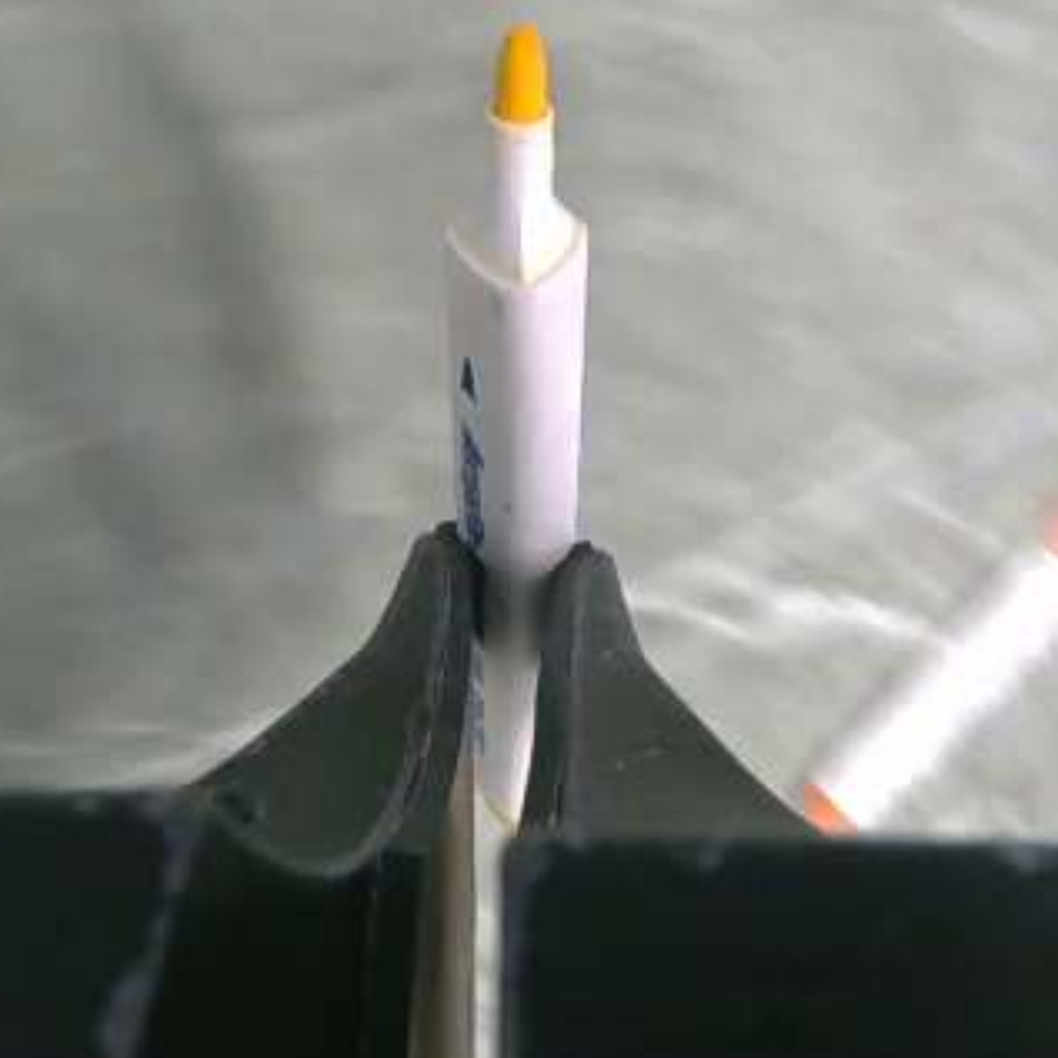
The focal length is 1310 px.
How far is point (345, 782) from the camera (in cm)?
8.0
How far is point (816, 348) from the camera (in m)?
0.266
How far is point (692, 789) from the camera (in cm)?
8.0
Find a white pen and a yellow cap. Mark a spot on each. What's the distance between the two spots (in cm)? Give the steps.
White pen: at (518, 251), depth ≈ 11.1 cm
Yellow cap: at (518, 75), depth ≈ 10.5 cm
Offset across the image ≈ 1.4 cm
Depth offset = 11.1 − 10.5 = 0.6 cm
Total distance = √(offset across the image² + depth offset²) = √(1.4² + 0.6²) = 1.5 cm
